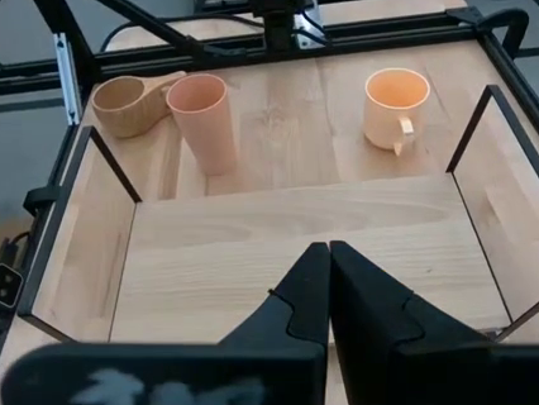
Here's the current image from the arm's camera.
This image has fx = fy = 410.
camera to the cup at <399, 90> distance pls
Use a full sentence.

The cup at <399, 90> lies at roughly 22.6 in from the camera.

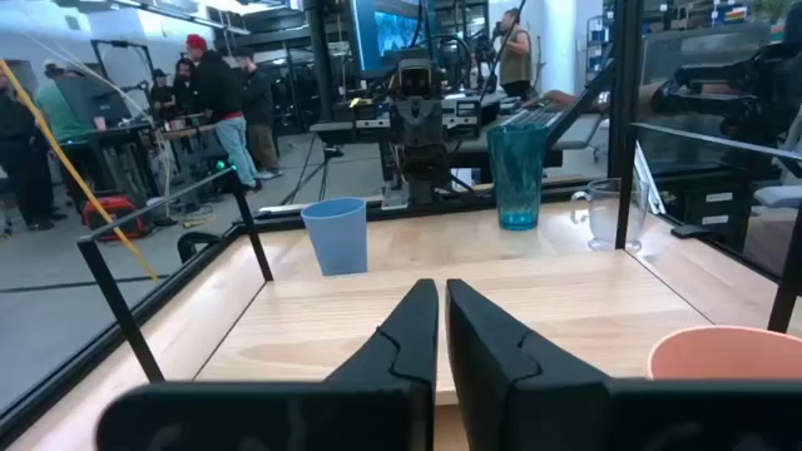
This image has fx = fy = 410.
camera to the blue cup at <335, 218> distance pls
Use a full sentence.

The blue cup at <335, 218> lies at roughly 18.6 in from the camera.

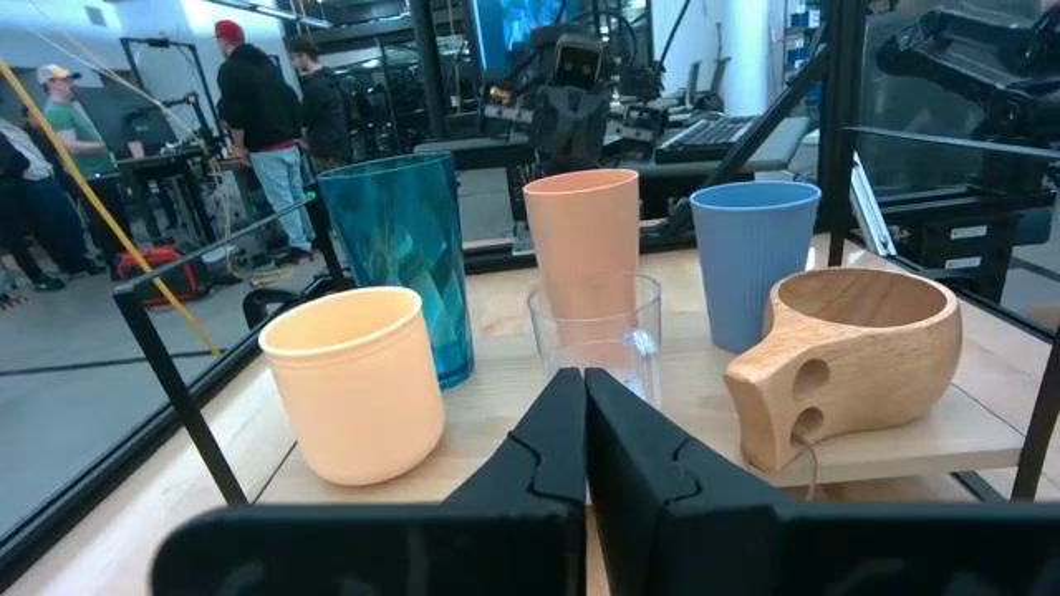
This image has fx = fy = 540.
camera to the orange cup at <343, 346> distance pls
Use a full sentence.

The orange cup at <343, 346> lies at roughly 10.1 in from the camera.

